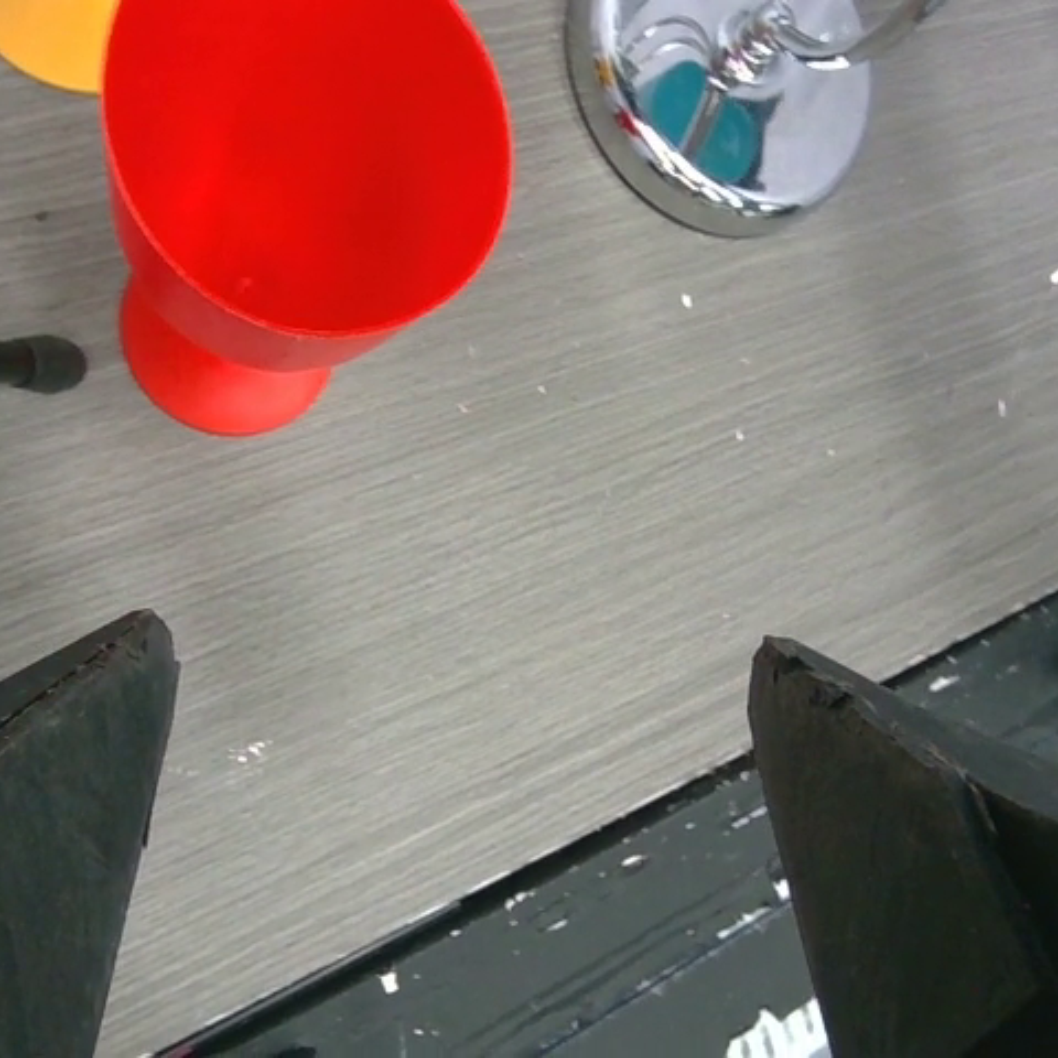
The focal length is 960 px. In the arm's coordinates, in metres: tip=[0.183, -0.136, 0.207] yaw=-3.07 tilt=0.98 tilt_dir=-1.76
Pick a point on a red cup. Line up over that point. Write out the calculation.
Red cup: pixel (307, 120)
Going straight down, the gripper lands at: (267, 617)
Offset right in the picture ≈ -0.009 m, ignoring height (the point only appears right of the landing spot because of the viewpoint)
Offset up in the picture ≈ 0.127 m
Picture right, in the arm's axes = (cos(yaw), sin(yaw)) = (cos(-3.07), sin(-3.07)) = (-0.997, -0.072)
Picture up, in the arm's axes = (-sin(yaw), cos(yaw)) = (0.072, -0.997)
Move = offset right × picture right + offset up × picture up = -0.009 × (-0.997, -0.072) + 0.127 × (0.072, -0.997) = (0.018, -0.126) m
Target = tip + move = (0.183, -0.136) + (0.018, -0.126) = (0.201, -0.262) m
Distance to move = √(0.018² + (-0.126)²) = 0.127 m
Already lined up (within 0.02 m)? 0.127 ≥ 0.02, so no
